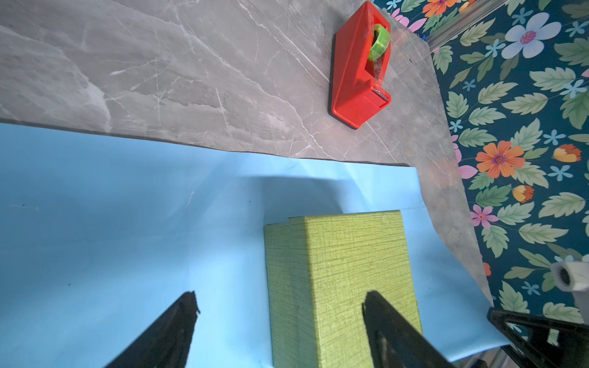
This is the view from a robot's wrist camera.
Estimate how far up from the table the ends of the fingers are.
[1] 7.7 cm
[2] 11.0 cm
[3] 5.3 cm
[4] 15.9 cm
2
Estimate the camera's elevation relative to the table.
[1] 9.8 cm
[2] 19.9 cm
2
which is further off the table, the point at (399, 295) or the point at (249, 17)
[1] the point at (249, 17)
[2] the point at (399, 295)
2
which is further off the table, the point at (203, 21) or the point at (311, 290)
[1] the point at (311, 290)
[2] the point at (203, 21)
1
